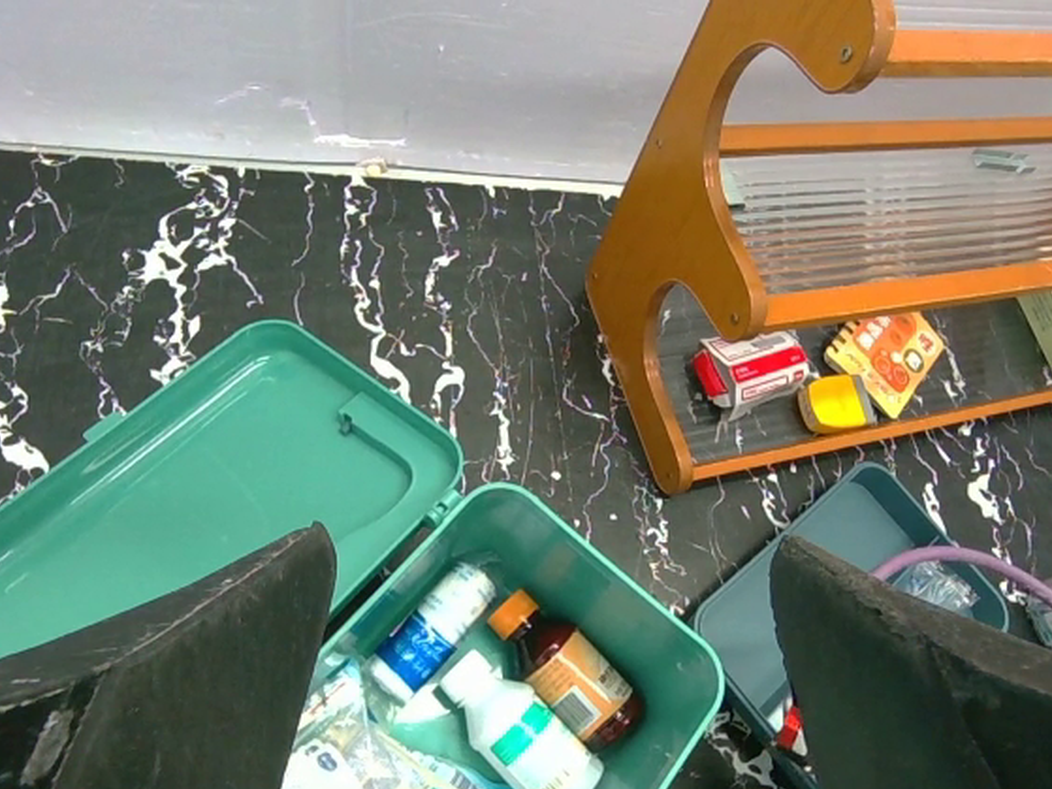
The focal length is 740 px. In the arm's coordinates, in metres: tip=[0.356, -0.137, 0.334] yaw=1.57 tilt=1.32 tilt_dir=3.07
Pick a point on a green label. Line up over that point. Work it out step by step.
Green label: pixel (518, 739)
Where the gripper would land: (410, 713)
Offset right in the image: about 0.055 m
Offset up in the image: about -0.014 m
Image right, in the arm's axes = (cos(yaw), sin(yaw)) = (cos(1.57), sin(1.57)) = (0.001, 1.000)
Image up, in the arm's axes = (-sin(yaw), cos(yaw)) = (-1.000, 0.001)
Move = offset right * image right + offset up * image up = 0.055 * (0.001, 1.000) + (-0.014) * (-1.000, 0.001) = (0.014, 0.055) m
New position = tip + move = (0.356, -0.137) + (0.014, 0.055) = (0.370, -0.082) m
Distance to move = sqrt(0.014^2 + 0.055^2) = 0.057 m
Lined up already (within 0.02 m)? 0.057 >= 0.02, so no
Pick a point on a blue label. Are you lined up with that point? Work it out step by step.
Blue label: pixel (416, 650)
Where the gripper would land: (410, 713)
Offset right in the image: about 0.000 m
Offset up in the image: about 0.032 m
Image right, in the arm's axes = (cos(yaw), sin(yaw)) = (cos(1.57), sin(1.57)) = (0.001, 1.000)
Image up, in the arm's axes = (-sin(yaw), cos(yaw)) = (-1.000, 0.001)
Move = offset right * image right + offset up * image up = 0.000 * (0.001, 1.000) + 0.032 * (-1.000, 0.001) = (-0.032, 0.000) m
New position = tip + move = (0.356, -0.137) + (-0.032, 0.000) = (0.324, -0.137) m
Distance to move = sqrt((-0.032)^2 + 0.000^2) = 0.032 m
Lined up (within 0.02 m)? 0.032 >= 0.02, so no
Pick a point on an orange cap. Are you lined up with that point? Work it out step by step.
Orange cap: pixel (518, 607)
Where the gripper would land: (410, 713)
Offset right in the image: about 0.055 m
Offset up in the image: about 0.058 m
Image right, in the arm's axes = (cos(yaw), sin(yaw)) = (cos(1.57), sin(1.57)) = (0.001, 1.000)
Image up, in the arm's axes = (-sin(yaw), cos(yaw)) = (-1.000, 0.001)
Move = offset right * image right + offset up * image up = 0.055 * (0.001, 1.000) + 0.058 * (-1.000, 0.001) = (-0.058, 0.055) m
New position = tip + move = (0.356, -0.137) + (-0.058, 0.055) = (0.298, -0.082) m
Distance to move = sqrt((-0.058)^2 + 0.055^2) = 0.080 m
Lined up (within 0.02 m)? 0.080 >= 0.02, so no
